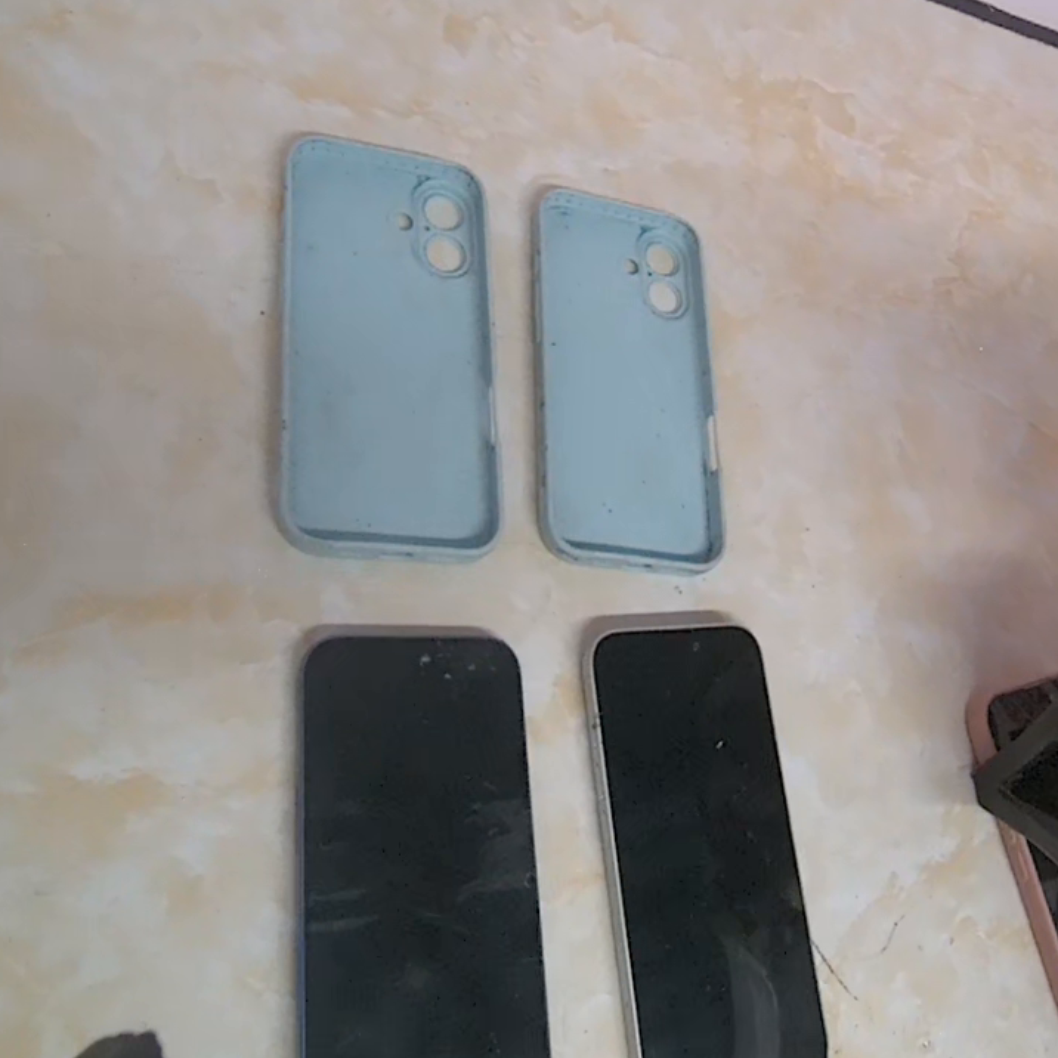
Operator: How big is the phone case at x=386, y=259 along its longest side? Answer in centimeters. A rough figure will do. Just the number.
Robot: 15
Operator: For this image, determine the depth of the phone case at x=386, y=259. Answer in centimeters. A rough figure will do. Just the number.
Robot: 37
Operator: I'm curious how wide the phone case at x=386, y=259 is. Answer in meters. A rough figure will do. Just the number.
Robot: 0.07
